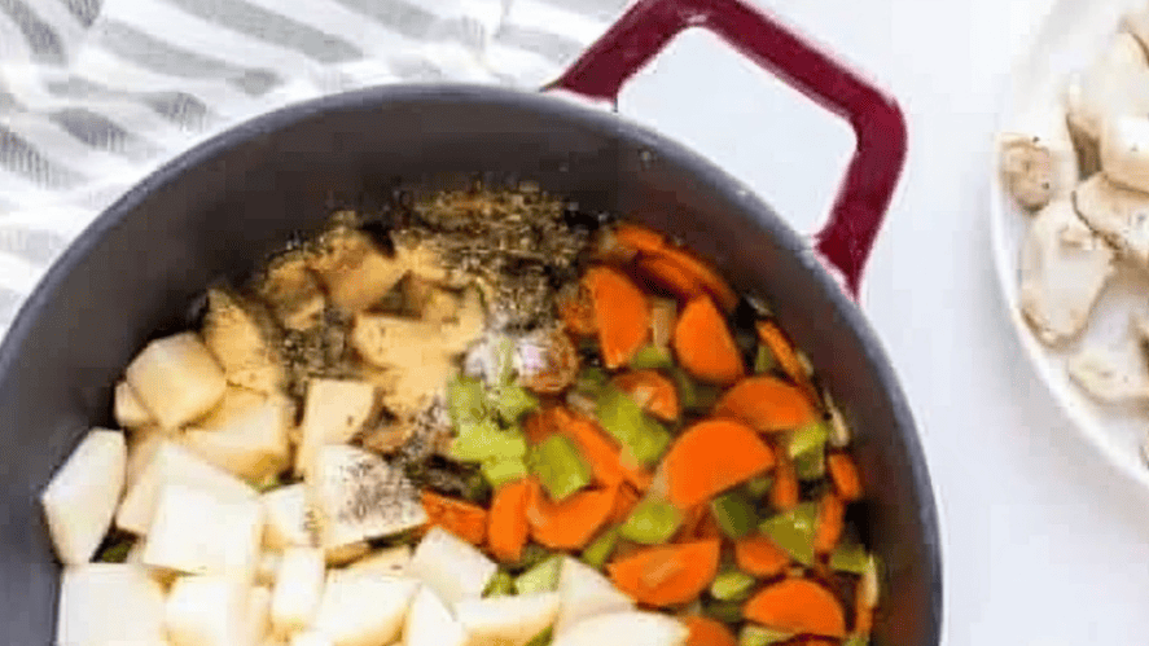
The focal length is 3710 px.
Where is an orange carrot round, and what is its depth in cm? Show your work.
Location: (713, 460)
Endpoints: (666, 482), (761, 438)
Span in the image = √((761 - 666)² + (482 - 438)²) = 105 px
Physical span ≈ 2.6 cm
Distance = focal length × physical span / span in the image = 3710 × 2.6 / 105 = 91.9 cm
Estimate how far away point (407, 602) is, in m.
0.914
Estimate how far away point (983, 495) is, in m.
0.978
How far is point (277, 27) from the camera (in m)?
0.931
